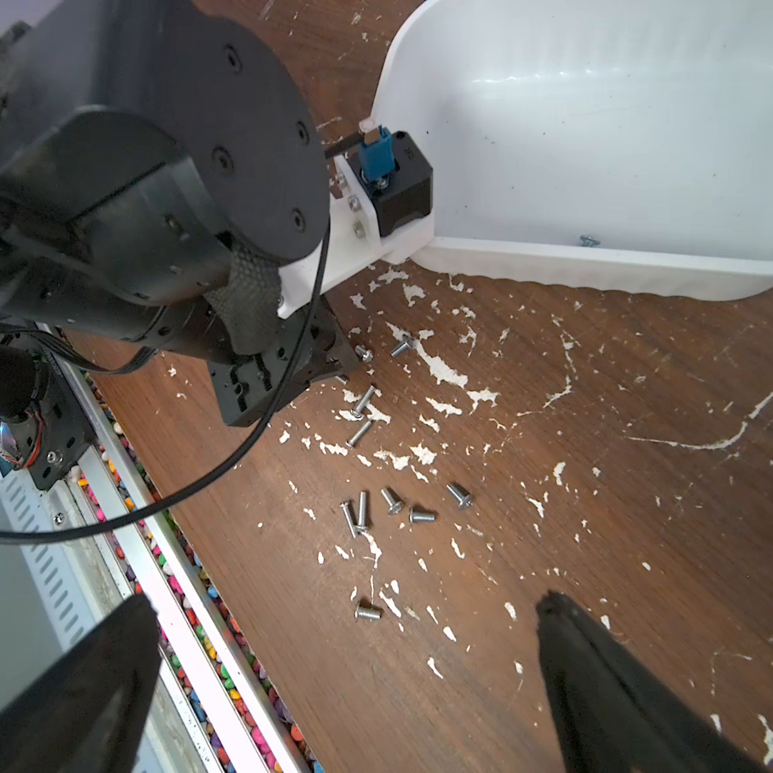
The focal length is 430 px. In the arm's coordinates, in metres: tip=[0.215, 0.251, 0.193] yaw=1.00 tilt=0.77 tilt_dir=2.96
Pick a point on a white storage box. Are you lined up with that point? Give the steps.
White storage box: at (719, 135)
Going straight down, the gripper lands at: (450, 539)
Error right in the picture ~ 0.166 m
Error up in the picture ~ 0.215 m
Picture right, in the arm's axes = (cos(yaw), sin(yaw)) = (cos(1.00), sin(1.00)) = (0.540, 0.841)
Picture up, in the arm's axes = (-sin(yaw), cos(yaw)) = (-0.841, 0.540)
Move = error right * picture right + error up * picture up = 0.166 * (0.540, 0.841) + 0.215 * (-0.841, 0.540) = (-0.091, 0.256) m
Goal = tip + move = (0.215, 0.251) + (-0.091, 0.256) = (0.124, 0.507) m
Length of the move = sqrt((-0.091)**2 + 0.256**2) = 0.272 m
Lined up (within 0.02 m)? 0.272 >= 0.02, so no
